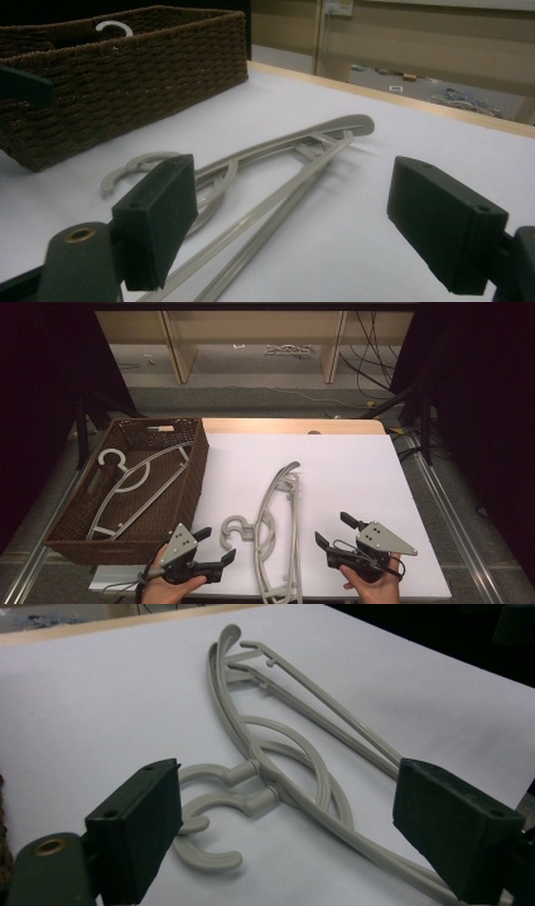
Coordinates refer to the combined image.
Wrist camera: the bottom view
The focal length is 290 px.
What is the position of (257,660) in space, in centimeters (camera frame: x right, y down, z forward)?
(-1.4, -13.6, 41.5)

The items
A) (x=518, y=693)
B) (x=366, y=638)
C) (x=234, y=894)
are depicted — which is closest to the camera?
(x=234, y=894)

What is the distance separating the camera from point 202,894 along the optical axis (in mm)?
173

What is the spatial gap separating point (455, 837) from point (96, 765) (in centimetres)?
24.6

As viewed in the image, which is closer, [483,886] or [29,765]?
[483,886]

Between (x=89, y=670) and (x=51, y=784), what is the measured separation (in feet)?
0.585

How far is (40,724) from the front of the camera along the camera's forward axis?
0.259 meters

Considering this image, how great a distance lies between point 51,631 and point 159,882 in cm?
47.0

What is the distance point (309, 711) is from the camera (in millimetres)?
320

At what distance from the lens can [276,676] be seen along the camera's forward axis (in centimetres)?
38.7

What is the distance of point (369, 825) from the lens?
228 mm

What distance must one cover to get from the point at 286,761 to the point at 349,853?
98mm

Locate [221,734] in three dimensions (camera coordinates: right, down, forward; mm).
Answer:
(-45, -21, 285)

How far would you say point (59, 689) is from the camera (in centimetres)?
29.9

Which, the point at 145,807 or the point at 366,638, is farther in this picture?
the point at 366,638

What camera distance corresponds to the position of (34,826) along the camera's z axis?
18.8 centimetres

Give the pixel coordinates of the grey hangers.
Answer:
(276,760)

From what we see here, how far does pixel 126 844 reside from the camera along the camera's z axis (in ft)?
0.213
